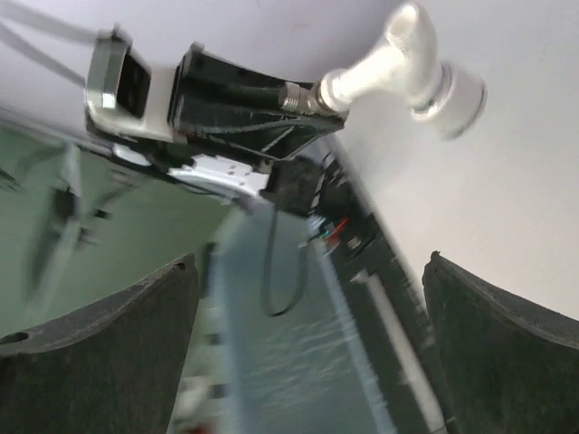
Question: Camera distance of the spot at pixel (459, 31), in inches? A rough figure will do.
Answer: 22 in

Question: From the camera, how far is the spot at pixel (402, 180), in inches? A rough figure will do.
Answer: 22 in

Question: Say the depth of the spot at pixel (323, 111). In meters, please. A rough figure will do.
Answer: 0.27 m

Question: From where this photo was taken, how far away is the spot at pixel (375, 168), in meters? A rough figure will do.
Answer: 0.63 m

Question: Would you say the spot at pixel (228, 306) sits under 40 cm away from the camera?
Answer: Nope

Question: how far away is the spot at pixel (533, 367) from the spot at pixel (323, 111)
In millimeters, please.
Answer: 228 mm

